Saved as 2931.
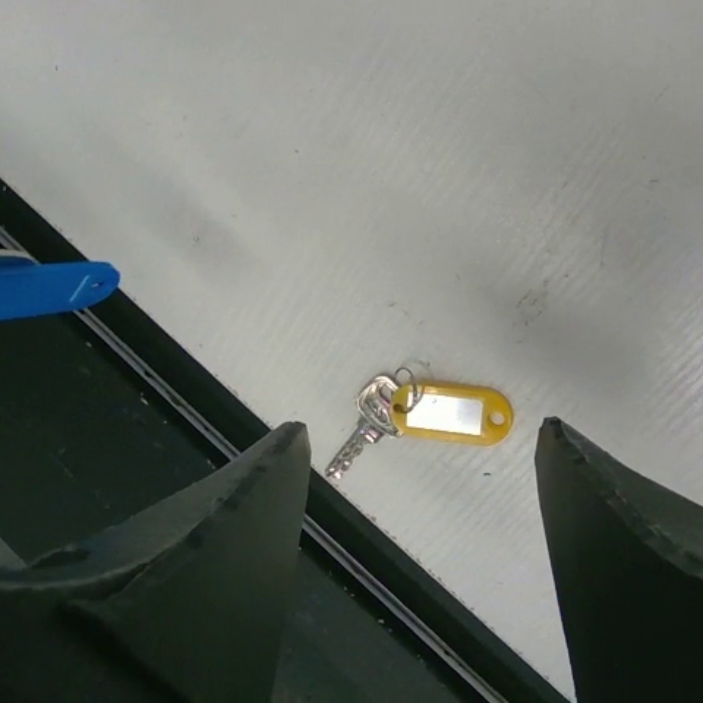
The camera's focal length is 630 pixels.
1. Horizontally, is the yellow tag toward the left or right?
right
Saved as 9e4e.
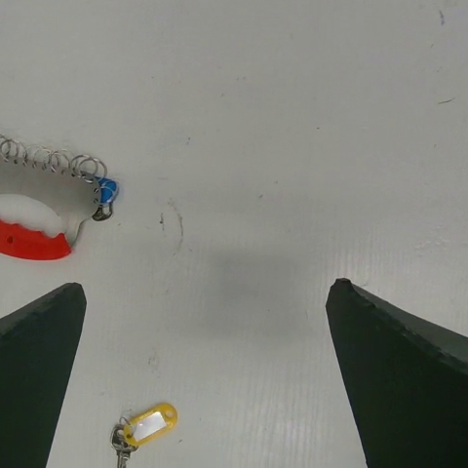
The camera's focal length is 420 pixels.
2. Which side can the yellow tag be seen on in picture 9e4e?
left
